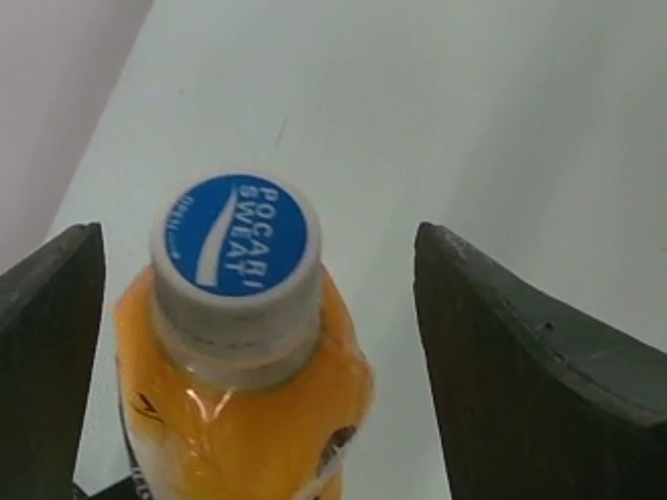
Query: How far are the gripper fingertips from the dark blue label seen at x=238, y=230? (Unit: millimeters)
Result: 9
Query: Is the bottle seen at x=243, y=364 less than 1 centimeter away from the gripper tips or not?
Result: nope
